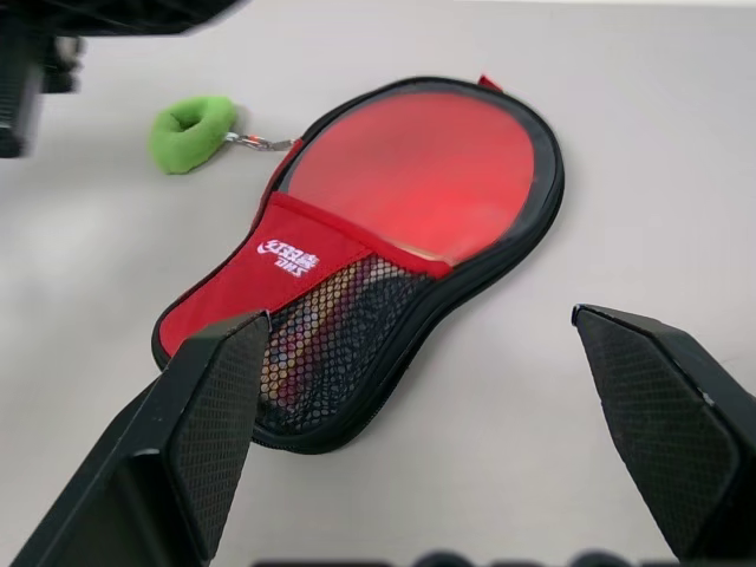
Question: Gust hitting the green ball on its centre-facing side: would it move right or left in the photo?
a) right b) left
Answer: b

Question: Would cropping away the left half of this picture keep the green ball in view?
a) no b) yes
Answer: a

